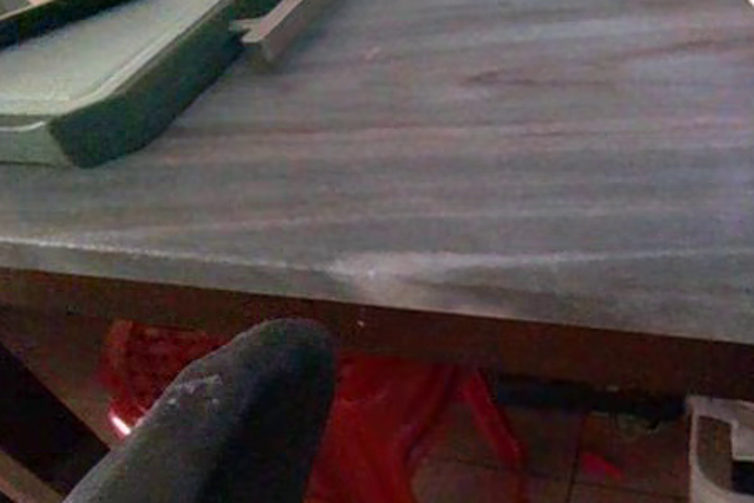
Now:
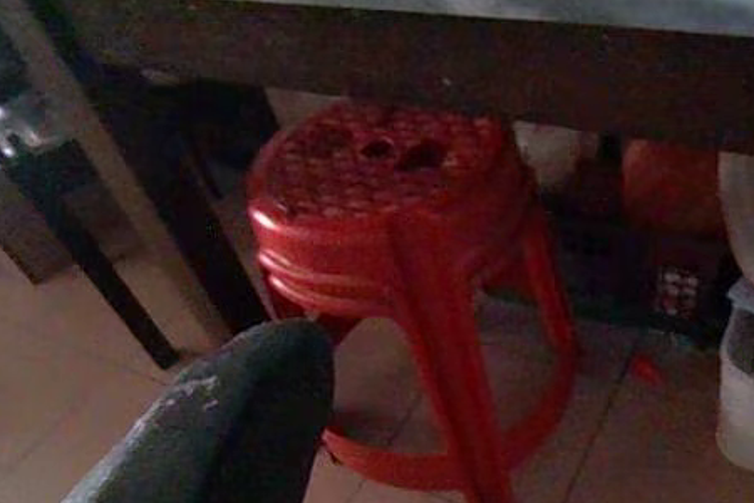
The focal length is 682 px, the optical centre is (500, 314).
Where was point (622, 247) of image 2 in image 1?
hidden
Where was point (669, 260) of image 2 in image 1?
hidden
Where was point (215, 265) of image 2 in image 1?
[73, 472]
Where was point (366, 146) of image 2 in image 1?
hidden
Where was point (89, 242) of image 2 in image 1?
out of view
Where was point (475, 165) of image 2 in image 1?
hidden
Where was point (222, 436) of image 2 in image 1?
on the gripper
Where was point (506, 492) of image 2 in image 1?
out of view
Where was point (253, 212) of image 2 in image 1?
[112, 426]
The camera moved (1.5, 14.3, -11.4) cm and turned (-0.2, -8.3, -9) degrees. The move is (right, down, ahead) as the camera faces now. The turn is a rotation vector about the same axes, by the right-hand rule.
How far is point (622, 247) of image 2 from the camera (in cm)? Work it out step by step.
In image 1: hidden, so can't triangulate
Estimated depth ≈ 97.7 cm
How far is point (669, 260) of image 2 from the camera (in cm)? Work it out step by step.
In image 1: hidden, so can't triangulate
Estimated depth ≈ 95.9 cm
